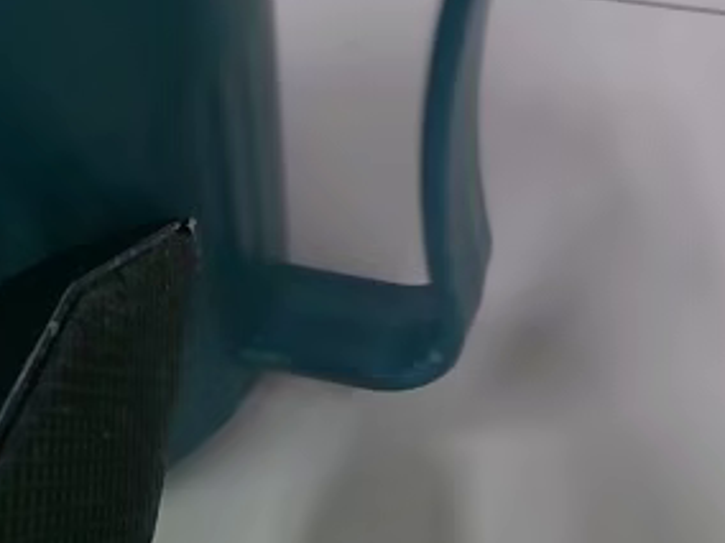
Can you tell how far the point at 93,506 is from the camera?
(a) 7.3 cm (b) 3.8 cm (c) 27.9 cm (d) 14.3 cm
(a)
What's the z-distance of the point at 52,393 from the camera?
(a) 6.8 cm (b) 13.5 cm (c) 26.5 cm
(a)
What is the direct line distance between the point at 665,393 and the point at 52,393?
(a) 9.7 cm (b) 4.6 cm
(a)
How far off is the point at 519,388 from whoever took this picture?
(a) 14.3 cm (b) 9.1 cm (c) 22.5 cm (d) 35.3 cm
(a)
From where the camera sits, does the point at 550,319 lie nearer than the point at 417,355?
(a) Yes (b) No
(b)
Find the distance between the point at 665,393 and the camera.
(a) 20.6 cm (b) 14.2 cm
(b)
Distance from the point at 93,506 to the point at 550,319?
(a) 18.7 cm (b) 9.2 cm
(b)
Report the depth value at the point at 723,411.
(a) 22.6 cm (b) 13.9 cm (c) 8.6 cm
(b)
